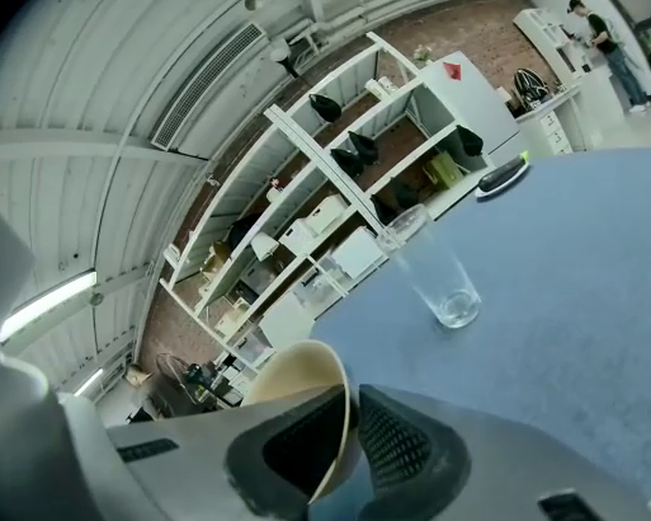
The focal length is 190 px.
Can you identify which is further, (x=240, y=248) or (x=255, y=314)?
(x=255, y=314)

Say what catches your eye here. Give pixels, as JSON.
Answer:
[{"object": "bowl", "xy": [309, 365]}]

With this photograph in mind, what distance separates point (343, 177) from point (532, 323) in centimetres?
133.0

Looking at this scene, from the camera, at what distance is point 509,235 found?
20.6 centimetres

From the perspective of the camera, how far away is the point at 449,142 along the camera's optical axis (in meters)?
1.272

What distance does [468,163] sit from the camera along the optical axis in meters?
1.234

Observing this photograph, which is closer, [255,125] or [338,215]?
[338,215]

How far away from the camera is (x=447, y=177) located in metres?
1.315

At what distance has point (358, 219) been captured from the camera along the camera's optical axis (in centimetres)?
185.7

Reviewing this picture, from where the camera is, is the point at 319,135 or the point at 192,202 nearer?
the point at 319,135

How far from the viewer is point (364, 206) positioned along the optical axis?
4.247 feet

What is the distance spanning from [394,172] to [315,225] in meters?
0.653

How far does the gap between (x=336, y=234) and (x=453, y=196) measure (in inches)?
43.88

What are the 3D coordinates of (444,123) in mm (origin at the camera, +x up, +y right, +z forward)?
(1117, 884, 1194)

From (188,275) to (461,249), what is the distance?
94.86 inches

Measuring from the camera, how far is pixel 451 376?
131 millimetres

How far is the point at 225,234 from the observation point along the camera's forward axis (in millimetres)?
2088

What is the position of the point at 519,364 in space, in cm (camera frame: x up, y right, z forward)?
(-7.5, 14.7, 8.7)
